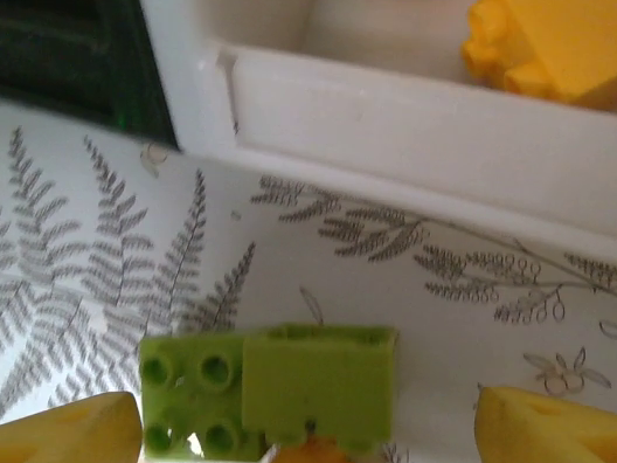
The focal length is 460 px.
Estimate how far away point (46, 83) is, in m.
0.11
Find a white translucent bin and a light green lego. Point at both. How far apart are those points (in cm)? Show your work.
White translucent bin: pixel (303, 74), depth ≈ 8.4 cm
Light green lego: pixel (191, 374), depth ≈ 11.3 cm
Gap across the image ≈ 7.0 cm
Depth gap = 11.3 - 8.4 = 2.9 cm
Distance = √(gap across the image² + depth gap²) = √(7.0² + 2.9²) = 7.6 cm
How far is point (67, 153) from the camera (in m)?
0.15
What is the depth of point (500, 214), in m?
0.09
